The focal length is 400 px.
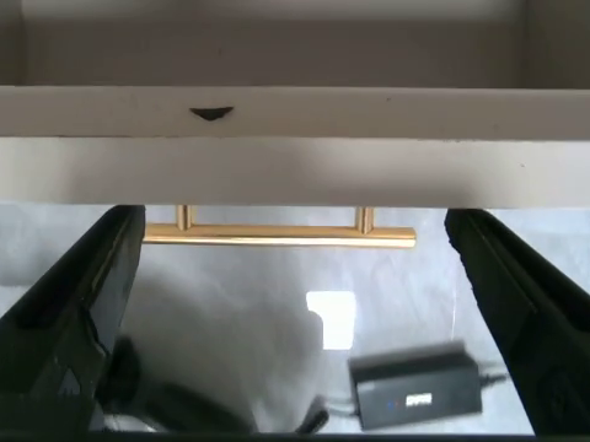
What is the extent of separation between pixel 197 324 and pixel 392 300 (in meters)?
0.34

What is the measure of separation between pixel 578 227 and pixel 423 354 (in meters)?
0.34

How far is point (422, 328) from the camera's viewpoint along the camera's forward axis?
0.72 meters

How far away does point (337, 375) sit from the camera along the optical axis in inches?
28.88

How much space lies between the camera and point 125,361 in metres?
0.70

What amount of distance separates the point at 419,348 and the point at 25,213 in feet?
2.39

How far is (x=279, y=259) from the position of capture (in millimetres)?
677

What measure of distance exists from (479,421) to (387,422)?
0.629 ft

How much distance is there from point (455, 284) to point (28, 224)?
0.74 metres

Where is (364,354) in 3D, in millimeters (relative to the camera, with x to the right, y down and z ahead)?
(122, 238, 726)

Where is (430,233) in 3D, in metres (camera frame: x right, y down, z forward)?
(0.218, 0.021, 0.666)

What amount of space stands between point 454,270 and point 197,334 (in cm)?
45.5

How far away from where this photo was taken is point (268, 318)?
0.70 meters

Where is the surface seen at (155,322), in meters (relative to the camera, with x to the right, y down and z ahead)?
(-0.246, 0.178, 0.693)

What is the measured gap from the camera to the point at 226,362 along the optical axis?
71.8cm

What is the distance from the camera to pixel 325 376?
733 mm

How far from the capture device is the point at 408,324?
71.5 centimetres

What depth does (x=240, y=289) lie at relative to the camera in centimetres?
68.6
